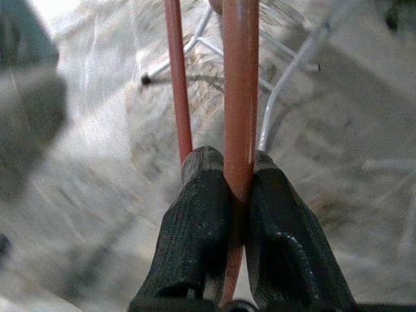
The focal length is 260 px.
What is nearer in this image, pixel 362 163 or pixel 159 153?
pixel 159 153

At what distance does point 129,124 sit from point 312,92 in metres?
0.73

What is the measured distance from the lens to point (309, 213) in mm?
65

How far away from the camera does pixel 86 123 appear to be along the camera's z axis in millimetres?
825

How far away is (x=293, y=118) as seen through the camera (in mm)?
993

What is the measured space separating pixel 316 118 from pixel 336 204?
330 mm

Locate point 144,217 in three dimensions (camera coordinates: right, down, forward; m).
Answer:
(-0.182, 0.184, 0.752)

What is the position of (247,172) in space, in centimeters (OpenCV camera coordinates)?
(1.1, 0.5, 7.1)

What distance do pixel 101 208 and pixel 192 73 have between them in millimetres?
562

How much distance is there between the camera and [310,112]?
40.31 inches

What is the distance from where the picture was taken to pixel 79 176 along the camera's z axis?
0.76 metres

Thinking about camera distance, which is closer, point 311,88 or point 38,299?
point 38,299

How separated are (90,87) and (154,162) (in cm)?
33.4

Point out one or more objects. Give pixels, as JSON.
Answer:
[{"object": "red hanger", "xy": [240, 91]}]

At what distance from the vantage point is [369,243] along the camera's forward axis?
2.890ft

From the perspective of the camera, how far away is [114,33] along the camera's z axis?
37.87 inches

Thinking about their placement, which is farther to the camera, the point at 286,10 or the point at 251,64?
the point at 286,10

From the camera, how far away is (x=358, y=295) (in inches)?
32.39
